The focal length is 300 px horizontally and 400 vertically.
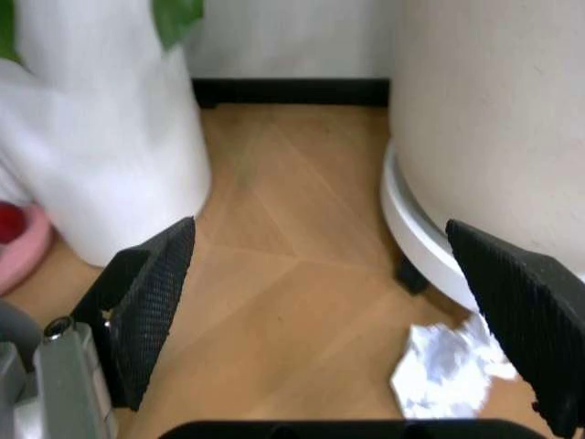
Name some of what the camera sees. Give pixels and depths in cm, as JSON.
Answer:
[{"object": "floor", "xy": [274, 302], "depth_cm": 53.2}]

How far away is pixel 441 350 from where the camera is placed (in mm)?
404

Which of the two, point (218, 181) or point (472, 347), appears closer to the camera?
point (472, 347)

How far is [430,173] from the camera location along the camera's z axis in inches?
15.01

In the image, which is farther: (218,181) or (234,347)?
(218,181)

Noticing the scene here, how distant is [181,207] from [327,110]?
0.46 metres

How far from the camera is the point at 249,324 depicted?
0.51m

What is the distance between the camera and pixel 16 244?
0.67m

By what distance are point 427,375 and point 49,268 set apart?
0.75m

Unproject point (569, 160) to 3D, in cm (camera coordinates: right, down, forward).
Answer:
(25.1, -4.2, 26.2)

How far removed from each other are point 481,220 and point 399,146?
14.3 cm

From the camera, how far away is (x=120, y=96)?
44.9 centimetres

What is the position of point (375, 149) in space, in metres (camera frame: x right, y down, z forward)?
(0.211, -0.136, 0.731)

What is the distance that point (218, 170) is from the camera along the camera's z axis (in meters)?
0.75

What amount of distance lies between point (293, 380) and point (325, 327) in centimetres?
8.5

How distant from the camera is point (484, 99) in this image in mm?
286

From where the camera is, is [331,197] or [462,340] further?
[331,197]

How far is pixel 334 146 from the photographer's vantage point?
29.73 inches
